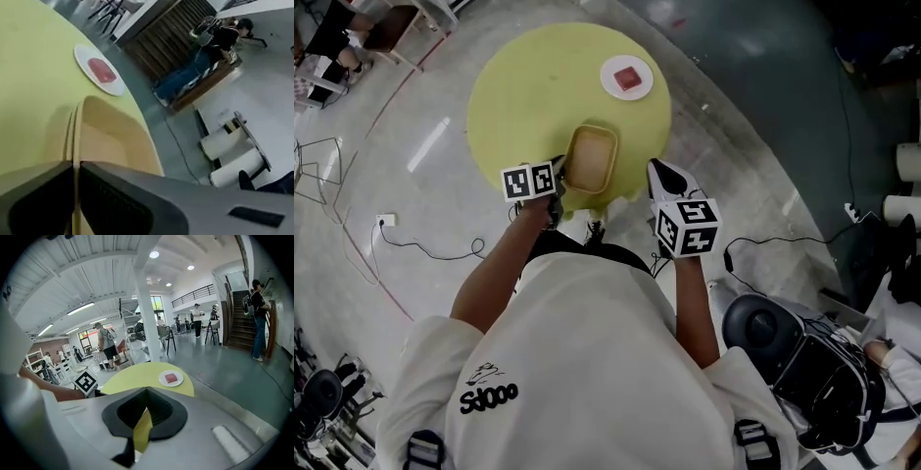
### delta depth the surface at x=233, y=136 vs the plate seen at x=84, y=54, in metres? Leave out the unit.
2.51

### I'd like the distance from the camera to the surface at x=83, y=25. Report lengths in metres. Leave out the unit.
1.85

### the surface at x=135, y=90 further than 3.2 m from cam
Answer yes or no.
No.

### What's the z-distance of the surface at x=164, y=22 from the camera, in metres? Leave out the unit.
3.38

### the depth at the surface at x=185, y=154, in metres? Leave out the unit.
2.12

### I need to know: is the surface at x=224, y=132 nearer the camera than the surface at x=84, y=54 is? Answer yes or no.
No.

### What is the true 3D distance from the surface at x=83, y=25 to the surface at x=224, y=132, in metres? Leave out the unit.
2.69

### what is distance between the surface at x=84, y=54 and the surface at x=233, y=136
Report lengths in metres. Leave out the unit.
2.97

